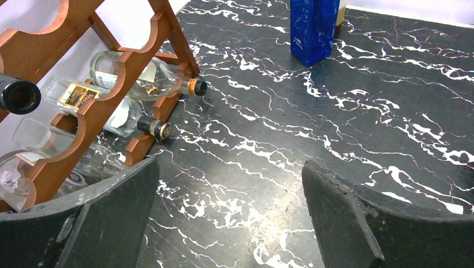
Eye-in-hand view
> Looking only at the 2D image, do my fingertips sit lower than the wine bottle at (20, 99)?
yes
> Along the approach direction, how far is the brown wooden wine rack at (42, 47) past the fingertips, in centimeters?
15.2 cm
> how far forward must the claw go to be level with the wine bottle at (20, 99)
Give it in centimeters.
6.8 cm
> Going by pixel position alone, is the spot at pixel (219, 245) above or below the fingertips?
below
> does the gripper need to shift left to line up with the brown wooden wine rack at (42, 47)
yes
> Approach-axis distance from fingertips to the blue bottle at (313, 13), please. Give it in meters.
0.313 m
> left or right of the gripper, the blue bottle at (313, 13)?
right
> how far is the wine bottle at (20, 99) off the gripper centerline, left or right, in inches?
left: 6.8 in
